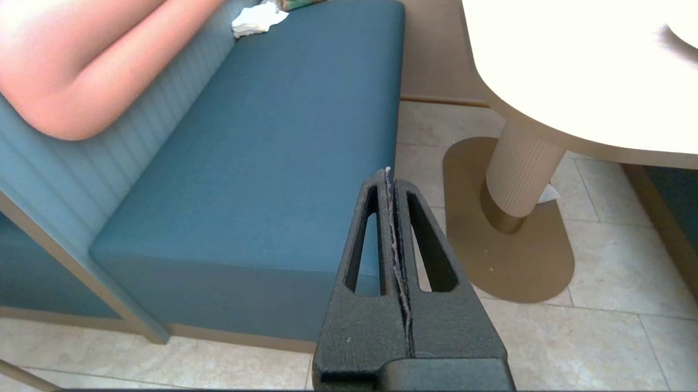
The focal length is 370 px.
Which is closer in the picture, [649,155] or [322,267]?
[649,155]

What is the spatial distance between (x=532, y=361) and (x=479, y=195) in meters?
0.557

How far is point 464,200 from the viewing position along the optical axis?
1279mm

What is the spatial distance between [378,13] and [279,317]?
3.388ft

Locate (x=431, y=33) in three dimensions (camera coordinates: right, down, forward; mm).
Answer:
(325, -648, 1488)

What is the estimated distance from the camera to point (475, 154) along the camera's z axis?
1.449 meters

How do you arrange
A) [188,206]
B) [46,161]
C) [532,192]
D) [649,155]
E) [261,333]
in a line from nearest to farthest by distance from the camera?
[649,155], [46,161], [188,206], [261,333], [532,192]

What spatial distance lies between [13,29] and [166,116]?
0.376 m

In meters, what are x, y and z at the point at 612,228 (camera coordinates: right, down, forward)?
(0.880, 0.110, 1.228)

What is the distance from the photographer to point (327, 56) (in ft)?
3.421

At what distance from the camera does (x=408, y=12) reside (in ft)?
4.733

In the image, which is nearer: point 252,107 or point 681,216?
point 252,107

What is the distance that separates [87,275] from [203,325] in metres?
0.264

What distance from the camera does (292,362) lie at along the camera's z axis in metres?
0.883

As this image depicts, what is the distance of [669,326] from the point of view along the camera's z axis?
3.283 ft

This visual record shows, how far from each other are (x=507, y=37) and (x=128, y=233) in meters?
0.658

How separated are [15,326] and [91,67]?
32.69 inches

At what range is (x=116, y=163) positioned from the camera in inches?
26.23

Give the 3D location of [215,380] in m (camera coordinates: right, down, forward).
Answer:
(-0.316, 0.435, 0.865)

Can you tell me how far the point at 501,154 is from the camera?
1072 millimetres

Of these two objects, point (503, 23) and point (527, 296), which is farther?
point (527, 296)

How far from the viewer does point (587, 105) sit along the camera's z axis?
0.403 meters

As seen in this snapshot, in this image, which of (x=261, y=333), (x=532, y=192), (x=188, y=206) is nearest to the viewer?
(x=188, y=206)
